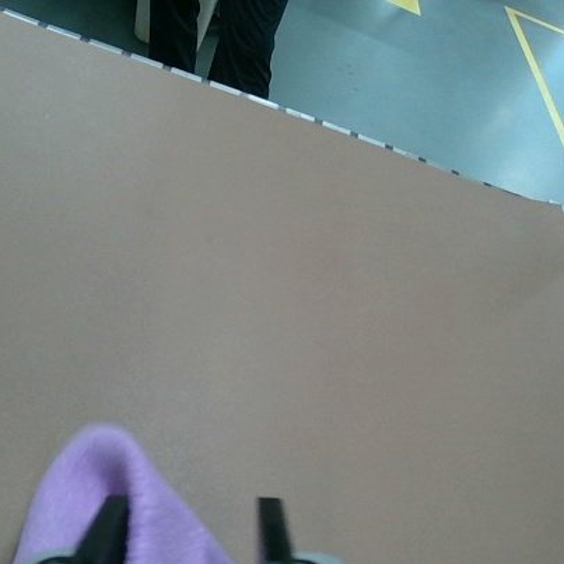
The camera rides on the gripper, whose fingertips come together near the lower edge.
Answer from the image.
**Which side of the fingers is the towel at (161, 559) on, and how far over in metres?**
left: 0.008

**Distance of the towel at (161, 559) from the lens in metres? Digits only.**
0.151

